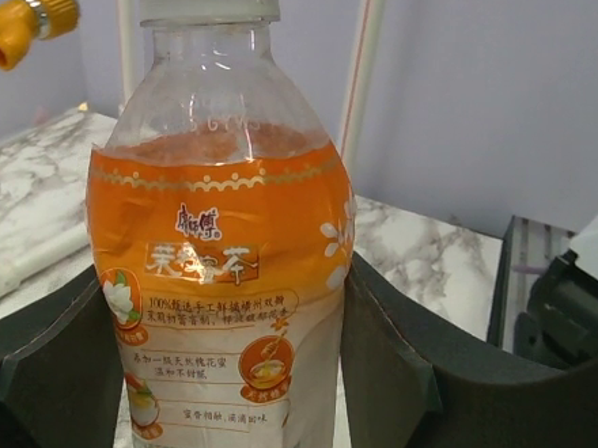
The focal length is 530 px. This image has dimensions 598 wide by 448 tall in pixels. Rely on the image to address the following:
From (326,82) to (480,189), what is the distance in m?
0.265

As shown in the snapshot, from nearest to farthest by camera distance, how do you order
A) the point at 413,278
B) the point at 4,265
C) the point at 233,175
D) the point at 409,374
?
the point at 409,374 → the point at 233,175 → the point at 4,265 → the point at 413,278

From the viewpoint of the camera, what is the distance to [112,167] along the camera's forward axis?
10.7 cm

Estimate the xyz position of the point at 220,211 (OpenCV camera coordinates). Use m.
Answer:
(-0.015, -0.002, 0.101)

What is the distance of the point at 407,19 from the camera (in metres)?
0.682

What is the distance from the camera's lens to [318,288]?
112 mm

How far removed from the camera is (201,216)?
0.101 m

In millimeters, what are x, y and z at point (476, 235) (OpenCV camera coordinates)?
(237, 15, 737)

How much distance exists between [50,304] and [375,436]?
6.5cm

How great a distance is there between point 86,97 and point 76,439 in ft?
3.137

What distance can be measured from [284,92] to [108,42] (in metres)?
0.858

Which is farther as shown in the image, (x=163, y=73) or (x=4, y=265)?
(x=4, y=265)

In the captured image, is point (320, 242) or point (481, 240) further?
point (481, 240)

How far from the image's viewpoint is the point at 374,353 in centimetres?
9.7

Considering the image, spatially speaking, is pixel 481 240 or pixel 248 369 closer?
pixel 248 369

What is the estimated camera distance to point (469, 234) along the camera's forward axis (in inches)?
29.07

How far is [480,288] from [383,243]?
12.5 cm

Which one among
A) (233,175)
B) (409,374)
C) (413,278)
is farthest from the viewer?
(413,278)

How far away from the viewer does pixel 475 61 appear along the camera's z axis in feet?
2.235

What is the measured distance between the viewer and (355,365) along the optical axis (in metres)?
0.115

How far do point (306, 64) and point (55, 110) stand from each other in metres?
0.454

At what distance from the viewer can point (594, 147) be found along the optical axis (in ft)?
2.252

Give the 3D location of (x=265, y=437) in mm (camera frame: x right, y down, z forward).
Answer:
(-7, 46, 117)
